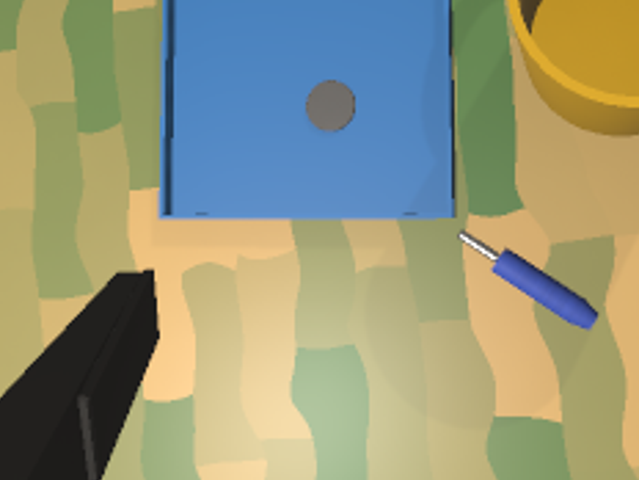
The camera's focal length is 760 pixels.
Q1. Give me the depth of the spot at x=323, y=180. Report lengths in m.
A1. 0.317 m

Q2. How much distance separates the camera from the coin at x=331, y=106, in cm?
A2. 31.2 cm

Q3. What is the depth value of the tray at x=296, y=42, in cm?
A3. 31.9 cm

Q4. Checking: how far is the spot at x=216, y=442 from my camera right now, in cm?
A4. 34.0 cm

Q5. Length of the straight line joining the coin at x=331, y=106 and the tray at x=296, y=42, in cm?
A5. 3.3 cm

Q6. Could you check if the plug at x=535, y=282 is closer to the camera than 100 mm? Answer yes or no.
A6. no

